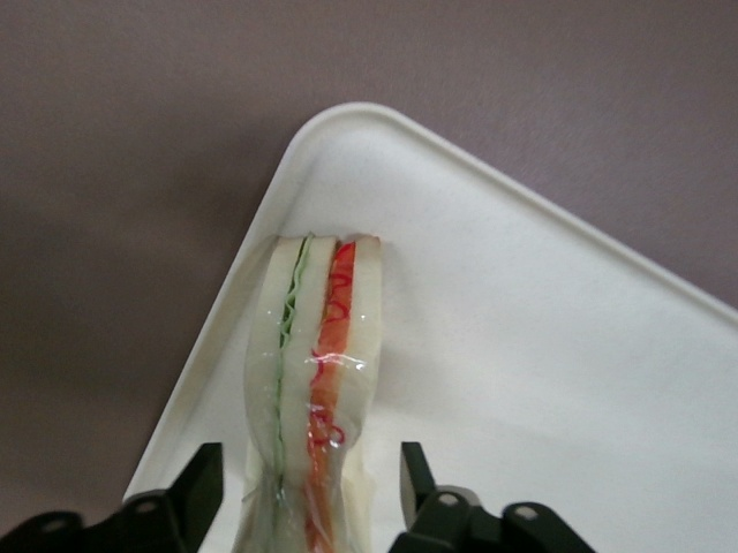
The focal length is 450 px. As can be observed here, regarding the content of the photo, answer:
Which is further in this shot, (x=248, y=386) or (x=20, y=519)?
(x=20, y=519)

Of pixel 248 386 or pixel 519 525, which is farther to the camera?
pixel 248 386

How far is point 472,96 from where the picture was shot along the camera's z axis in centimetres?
19.0

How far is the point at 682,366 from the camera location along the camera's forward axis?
0.707ft

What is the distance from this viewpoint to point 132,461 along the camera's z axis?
0.24 m

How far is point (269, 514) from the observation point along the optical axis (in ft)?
0.49

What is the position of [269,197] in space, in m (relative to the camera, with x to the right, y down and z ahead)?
(-0.046, -0.038, 0.202)

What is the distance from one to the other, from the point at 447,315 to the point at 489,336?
2.3 centimetres

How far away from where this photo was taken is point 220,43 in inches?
7.43

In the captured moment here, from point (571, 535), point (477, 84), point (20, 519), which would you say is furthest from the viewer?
point (20, 519)

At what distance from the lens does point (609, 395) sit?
0.724 feet

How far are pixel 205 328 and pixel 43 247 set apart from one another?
0.285ft

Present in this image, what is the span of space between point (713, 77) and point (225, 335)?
0.24m

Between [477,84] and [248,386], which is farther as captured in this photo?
[477,84]

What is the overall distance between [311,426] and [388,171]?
0.11 metres

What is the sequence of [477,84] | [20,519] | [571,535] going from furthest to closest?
1. [20,519]
2. [477,84]
3. [571,535]

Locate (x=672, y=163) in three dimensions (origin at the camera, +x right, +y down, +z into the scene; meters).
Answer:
(0.131, -0.052, 0.193)

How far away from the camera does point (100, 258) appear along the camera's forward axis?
215 mm

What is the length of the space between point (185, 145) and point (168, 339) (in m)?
0.10

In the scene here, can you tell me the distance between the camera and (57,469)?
9.67 inches

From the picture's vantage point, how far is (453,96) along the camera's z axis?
7.50 inches

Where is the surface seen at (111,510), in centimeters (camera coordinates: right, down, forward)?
(-14.7, 12.9, 25.1)

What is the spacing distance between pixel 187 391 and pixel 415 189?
5.97 inches
